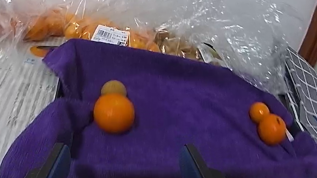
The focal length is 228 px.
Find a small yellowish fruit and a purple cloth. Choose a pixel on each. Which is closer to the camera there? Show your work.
Small yellowish fruit: at (114, 88), depth ~ 24.5 cm
Purple cloth: at (184, 99), depth ~ 30.3 cm
Comparison: 24.5 < 30.3
Answer: small yellowish fruit
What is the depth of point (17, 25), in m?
0.288
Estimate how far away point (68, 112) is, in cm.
19.3
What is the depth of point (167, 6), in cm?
41.0
